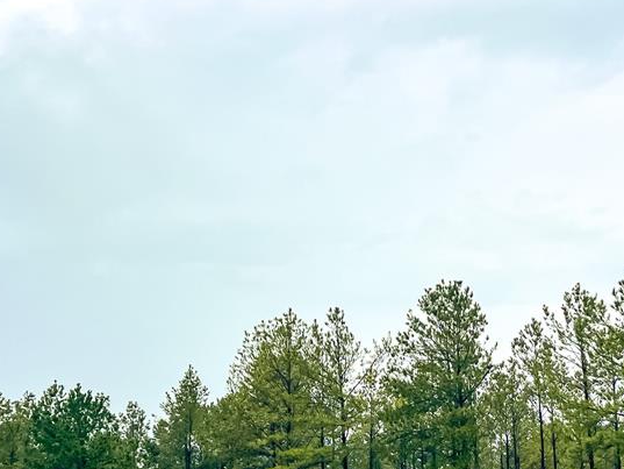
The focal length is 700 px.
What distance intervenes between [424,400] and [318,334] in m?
8.40

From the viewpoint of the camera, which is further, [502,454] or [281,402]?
[502,454]

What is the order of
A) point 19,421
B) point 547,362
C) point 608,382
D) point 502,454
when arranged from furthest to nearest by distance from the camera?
1. point 19,421
2. point 502,454
3. point 547,362
4. point 608,382

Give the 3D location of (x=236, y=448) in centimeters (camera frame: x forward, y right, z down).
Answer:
(4725, -511, 1462)

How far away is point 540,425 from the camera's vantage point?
4022 cm

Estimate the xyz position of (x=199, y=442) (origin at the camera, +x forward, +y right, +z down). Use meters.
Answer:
(51.55, -8.26, 15.44)

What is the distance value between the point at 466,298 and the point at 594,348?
6.43m

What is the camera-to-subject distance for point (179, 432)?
52221mm

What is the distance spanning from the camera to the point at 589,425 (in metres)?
25.8

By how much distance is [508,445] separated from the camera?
48001 mm

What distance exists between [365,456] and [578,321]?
25.5 meters

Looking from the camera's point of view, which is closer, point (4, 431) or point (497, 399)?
point (497, 399)

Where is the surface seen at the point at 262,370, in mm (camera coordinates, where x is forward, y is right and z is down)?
(37767, -2648, 7400)

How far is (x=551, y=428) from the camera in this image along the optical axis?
32.1m

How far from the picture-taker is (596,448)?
27.5 m

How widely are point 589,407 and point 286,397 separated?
16.6 meters

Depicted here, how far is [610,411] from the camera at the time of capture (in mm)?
24269

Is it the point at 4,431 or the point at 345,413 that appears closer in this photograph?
the point at 345,413

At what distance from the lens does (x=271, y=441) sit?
39.0m

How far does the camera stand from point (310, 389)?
3714 cm

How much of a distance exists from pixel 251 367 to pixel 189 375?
45.5ft

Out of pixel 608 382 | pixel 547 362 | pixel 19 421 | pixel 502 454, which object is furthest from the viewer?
pixel 19 421

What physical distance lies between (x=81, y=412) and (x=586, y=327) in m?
34.9
